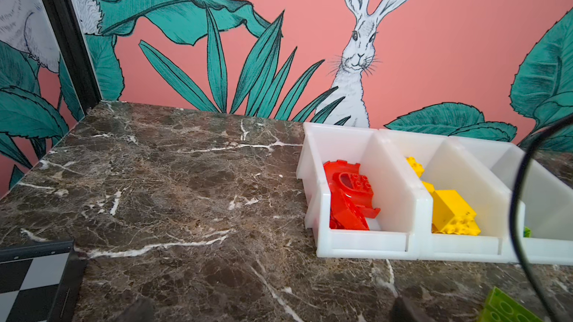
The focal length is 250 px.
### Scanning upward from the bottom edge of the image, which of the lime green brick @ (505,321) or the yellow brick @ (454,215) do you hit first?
The lime green brick.

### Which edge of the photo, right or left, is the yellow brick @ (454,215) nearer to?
Right.

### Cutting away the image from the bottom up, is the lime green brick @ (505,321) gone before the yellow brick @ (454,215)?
Yes.

